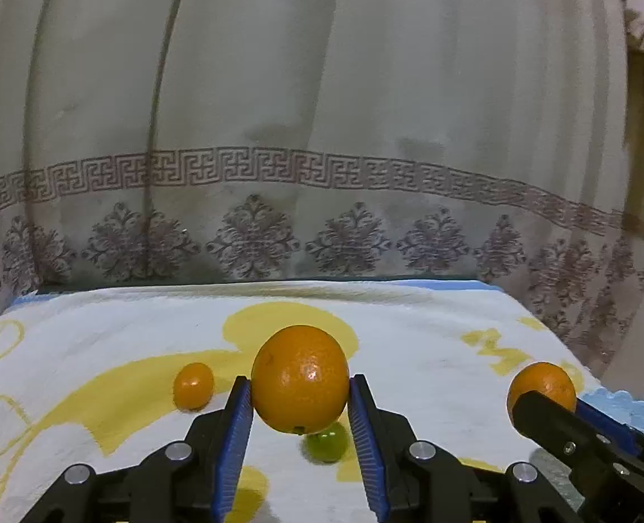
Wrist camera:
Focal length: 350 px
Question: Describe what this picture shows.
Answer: A black and blue gripper holds an orange fruit above a white and yellow cloth with other small round fruits on it, in front of a pale curtain with a patterned border, while part of another gripper with an orange fruit shows at the right.

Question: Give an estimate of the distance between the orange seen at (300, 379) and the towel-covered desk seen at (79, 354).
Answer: 0.32 metres.

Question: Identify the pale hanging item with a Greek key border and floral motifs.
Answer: It is a curtain.

